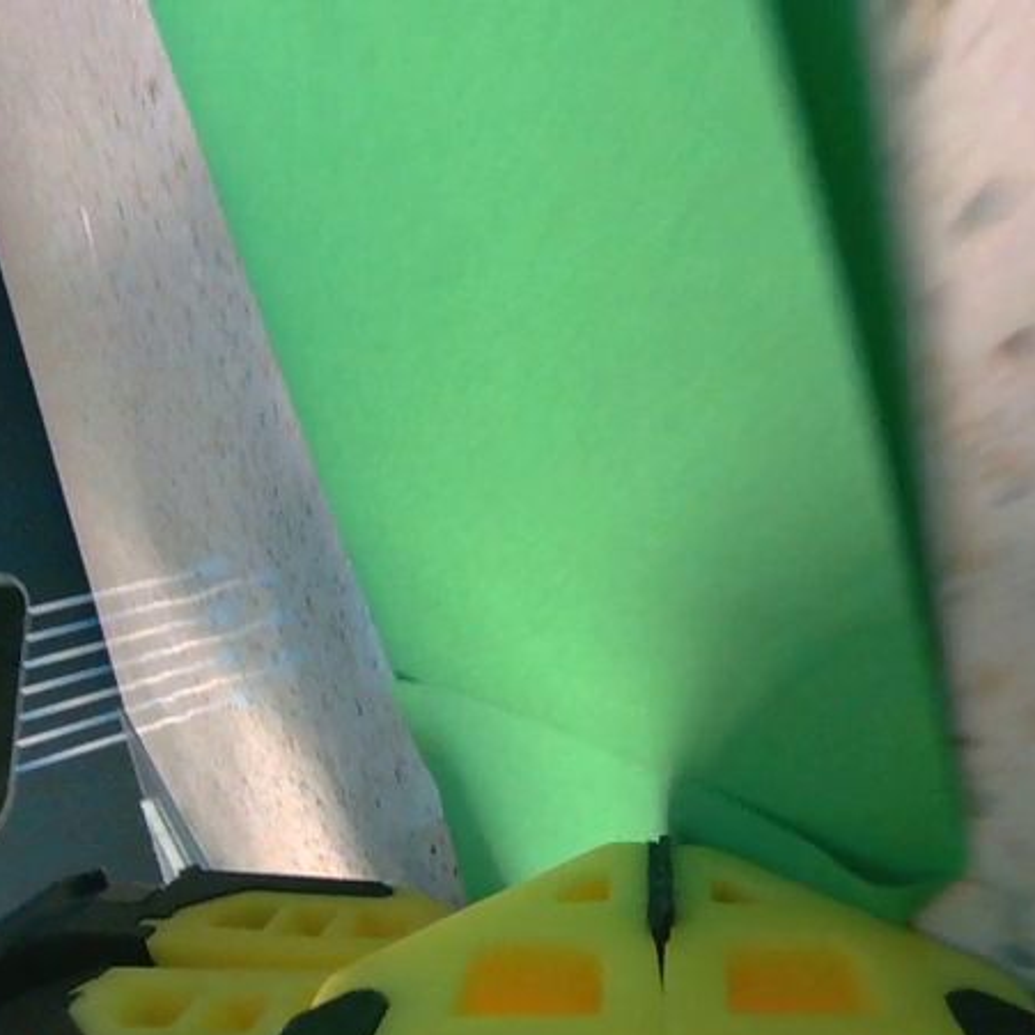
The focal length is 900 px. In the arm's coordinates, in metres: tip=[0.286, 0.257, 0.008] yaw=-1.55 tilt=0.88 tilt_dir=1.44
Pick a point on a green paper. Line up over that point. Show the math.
Green paper: at (627, 288)
Spot straight below the gripper: (693, 877)
Gap right in the picture: about -0.001 m
Gap up in the picture: about 0.061 m
Picture right, in the arm's axes = (cos(yaw), sin(yaw)) = (cos(-1.55), sin(-1.55)) = (0.021, -1.000)
Picture up, in the arm's axes = (-sin(yaw), cos(yaw)) = (1.000, 0.021)
Move = gap right * picture right + gap up * picture up = -0.001 * (0.021, -1.000) + 0.061 * (1.000, 0.021) = (0.061, 0.002) m
Target = tip + move = (0.286, 0.257) + (0.061, 0.002) = (0.347, 0.259) m
Distance to move = sqrt(0.061^2 + 0.002^2) = 0.061 m
Lined up before the move (within 0.02 m)? 0.061 >= 0.02, so no
